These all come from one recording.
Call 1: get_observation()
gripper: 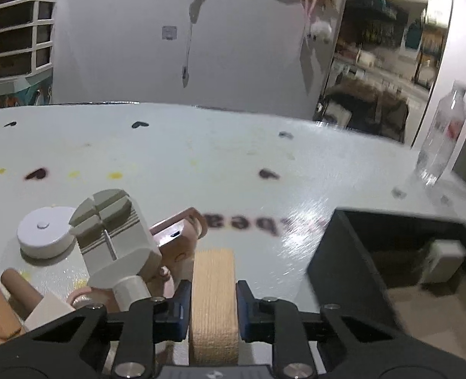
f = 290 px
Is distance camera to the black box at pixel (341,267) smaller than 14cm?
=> No
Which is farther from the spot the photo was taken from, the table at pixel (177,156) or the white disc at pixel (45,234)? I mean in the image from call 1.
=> table
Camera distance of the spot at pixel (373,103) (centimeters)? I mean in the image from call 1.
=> 111.0
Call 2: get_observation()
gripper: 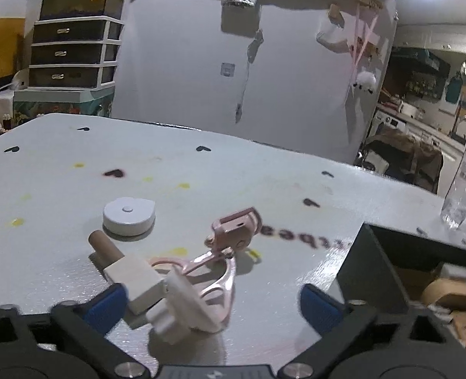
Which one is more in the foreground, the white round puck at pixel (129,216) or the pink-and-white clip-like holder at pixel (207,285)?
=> pink-and-white clip-like holder
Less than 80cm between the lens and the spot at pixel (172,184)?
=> Yes
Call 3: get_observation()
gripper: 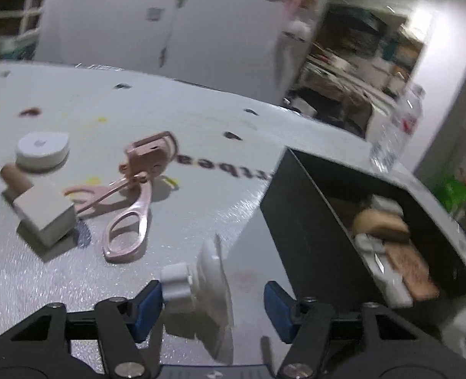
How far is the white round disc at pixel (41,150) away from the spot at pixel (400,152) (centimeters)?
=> 68.8
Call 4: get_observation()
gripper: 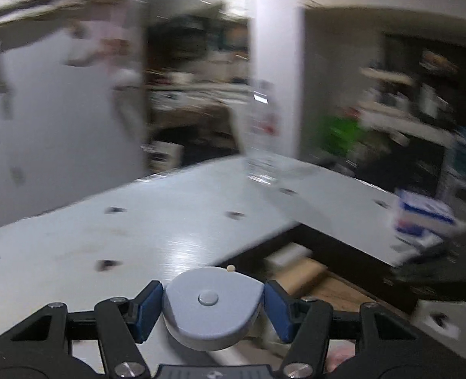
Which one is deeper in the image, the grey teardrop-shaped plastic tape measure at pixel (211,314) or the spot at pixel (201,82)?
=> spot at pixel (201,82)
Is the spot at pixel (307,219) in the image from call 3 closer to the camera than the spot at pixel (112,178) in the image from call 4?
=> Yes
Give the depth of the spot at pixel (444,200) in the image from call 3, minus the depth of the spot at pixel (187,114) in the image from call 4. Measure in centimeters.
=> 38.3
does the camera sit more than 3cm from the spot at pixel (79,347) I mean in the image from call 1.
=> Yes
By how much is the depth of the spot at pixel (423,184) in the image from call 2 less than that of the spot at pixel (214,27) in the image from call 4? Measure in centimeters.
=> 159.2
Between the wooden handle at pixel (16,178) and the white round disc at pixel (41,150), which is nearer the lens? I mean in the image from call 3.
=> wooden handle
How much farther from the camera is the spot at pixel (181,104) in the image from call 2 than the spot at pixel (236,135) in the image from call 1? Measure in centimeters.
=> 69.7
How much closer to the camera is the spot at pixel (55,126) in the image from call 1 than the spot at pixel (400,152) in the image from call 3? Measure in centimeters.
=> 19.6
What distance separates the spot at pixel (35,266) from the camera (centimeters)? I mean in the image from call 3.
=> 14.4
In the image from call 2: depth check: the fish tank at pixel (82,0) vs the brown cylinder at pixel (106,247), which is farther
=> fish tank
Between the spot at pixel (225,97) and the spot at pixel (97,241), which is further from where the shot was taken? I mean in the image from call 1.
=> spot at pixel (225,97)
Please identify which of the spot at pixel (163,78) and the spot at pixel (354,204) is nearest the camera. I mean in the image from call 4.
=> spot at pixel (354,204)
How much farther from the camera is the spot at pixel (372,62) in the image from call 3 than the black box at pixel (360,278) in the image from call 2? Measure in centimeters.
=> 244.4
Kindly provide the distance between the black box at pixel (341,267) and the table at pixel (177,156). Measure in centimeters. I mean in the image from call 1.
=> 25.8
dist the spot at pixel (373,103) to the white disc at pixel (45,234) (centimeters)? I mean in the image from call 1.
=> 127.0
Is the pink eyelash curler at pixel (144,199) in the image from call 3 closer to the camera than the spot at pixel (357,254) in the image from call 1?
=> No
